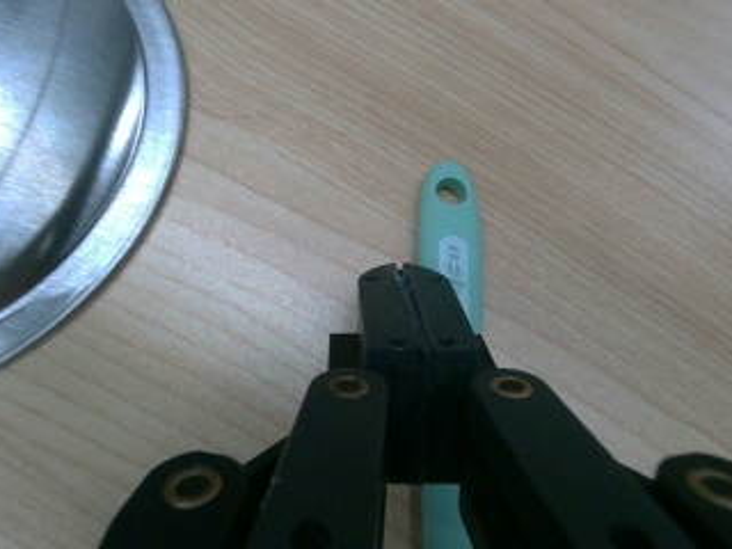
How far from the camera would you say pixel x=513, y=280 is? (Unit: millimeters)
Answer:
122 millimeters
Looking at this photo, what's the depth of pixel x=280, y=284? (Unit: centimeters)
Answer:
11.6 centimeters
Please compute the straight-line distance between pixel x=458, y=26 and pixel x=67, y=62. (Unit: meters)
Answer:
0.106 meters
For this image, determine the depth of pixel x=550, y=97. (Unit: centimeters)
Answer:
13.8 centimeters
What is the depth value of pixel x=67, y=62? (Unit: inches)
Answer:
4.9 inches
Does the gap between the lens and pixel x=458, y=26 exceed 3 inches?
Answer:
yes
